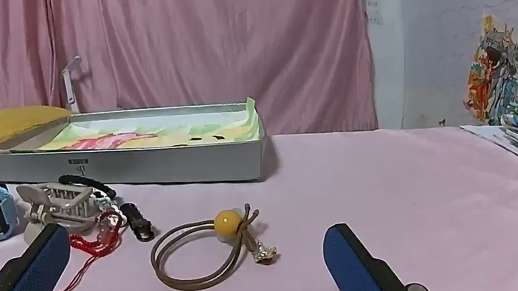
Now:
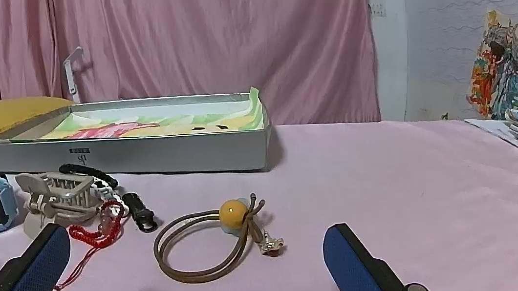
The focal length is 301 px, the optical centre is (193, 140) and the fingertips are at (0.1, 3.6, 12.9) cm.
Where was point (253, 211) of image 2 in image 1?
[247, 220]
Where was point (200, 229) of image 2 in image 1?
[196, 238]
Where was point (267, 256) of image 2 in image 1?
[260, 264]
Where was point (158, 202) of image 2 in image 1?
[155, 213]
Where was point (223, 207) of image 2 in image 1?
[218, 217]
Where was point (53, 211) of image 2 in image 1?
[53, 220]
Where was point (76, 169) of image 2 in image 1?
[75, 180]
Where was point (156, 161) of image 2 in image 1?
[154, 172]
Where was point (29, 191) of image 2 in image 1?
[30, 201]
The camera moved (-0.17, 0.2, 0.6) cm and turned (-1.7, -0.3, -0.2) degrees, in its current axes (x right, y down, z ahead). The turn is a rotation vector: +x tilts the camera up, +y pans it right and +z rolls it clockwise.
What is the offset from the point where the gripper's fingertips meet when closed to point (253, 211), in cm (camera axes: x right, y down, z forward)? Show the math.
Match in image 1: (247, 220)
Lens distortion: small
Corrected for the turn = (247, 220) rotated by (1.7, 0.3, 0.2) degrees = (248, 211)
Parallax in x = 248 - 253 = -5 px, too small to triangulate
Depth by eye ≈ 18.3 cm
Right of the camera = (x - centre x) × depth / focal length = (253 - 193) × 18.3 / 301 = 3.6 cm
Down from the camera = (y - centre y) × depth / focal length = (211 - 140) × 18.3 / 301 = 4.3 cm
Offset = (right, down, depth) - fingertips = (3.6, 4.3, 18.3) - (0.1, 3.6, 12.9) = (3.5, 0.7, 5.4) cm
Would the fingertips close on that exact spot? no
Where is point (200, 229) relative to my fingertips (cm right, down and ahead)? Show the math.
Match in image 1: (196, 238)
Lens distortion: small
Corrected for the turn = (196, 238) rotated by (1.7, 0.3, 0.2) degrees = (197, 228)
Parallax in x = 197 - 200 = -3 px, too small to triangulate
Depth by eye ≈ 19.6 cm
Right of the camera ≈ 0.4 cm
Down from the camera ≈ 6.0 cm
Offset = (right, down, depth) - fingertips = (0.4, 6.0, 19.6) - (0.1, 3.6, 12.9) = (0.3, 2.4, 6.7) cm
Would the fingertips close on that exact spot? no
